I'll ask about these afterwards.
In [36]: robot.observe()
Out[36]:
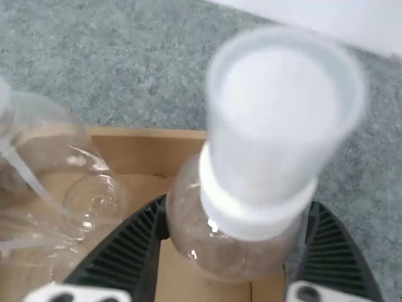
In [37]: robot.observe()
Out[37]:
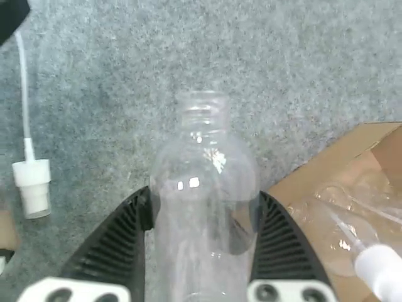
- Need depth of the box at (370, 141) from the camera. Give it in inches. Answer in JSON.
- {"result_in": 9.0}
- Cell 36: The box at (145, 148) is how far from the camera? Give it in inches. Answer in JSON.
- {"result_in": 5.7}
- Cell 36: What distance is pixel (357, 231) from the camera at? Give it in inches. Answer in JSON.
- {"result_in": 6.8}
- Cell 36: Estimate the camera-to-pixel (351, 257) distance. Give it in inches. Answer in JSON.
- {"result_in": 3.5}
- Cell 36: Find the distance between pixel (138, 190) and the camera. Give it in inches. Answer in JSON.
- {"result_in": 6.7}
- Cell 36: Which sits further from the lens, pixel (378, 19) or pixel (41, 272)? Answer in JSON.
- {"result": "pixel (378, 19)"}
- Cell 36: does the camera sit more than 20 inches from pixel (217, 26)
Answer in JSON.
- {"result": false}
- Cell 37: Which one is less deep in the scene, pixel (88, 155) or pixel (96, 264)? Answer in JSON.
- {"result": "pixel (96, 264)"}
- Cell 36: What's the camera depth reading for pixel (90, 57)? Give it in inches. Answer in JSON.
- {"result_in": 8.6}
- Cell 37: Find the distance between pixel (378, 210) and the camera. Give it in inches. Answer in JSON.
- {"result_in": 10.6}
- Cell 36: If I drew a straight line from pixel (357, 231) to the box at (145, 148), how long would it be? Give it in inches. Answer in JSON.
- {"result_in": 5.3}
